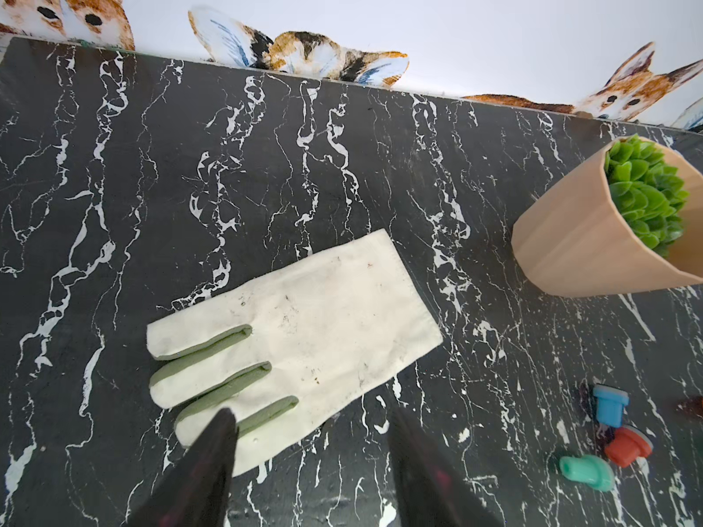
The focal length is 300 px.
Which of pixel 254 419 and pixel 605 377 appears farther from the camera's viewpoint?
pixel 605 377

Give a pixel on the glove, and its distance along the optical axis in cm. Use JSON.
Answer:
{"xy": [304, 328], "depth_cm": 27.2}

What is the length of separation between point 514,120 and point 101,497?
0.633 meters

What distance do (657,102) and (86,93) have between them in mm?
870

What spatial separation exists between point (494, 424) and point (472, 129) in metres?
0.359

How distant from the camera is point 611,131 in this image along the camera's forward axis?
1.795 feet

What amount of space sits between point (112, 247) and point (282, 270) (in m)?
0.159

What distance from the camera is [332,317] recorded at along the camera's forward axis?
28.5cm

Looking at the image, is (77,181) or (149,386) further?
(77,181)

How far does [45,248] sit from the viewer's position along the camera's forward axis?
9.10 inches

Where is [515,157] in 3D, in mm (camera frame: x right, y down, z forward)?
(232, -144, 456)

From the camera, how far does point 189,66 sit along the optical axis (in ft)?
1.111

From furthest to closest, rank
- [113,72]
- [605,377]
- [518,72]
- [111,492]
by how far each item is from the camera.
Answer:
[518,72] > [605,377] > [113,72] > [111,492]

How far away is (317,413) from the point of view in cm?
25.5

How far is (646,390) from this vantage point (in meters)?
0.382

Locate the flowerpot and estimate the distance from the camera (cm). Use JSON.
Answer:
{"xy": [578, 247], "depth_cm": 30.6}

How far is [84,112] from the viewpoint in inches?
11.03

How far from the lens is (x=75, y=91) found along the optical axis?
0.284m

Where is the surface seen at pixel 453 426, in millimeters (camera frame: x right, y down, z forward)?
(94, 145, 297)
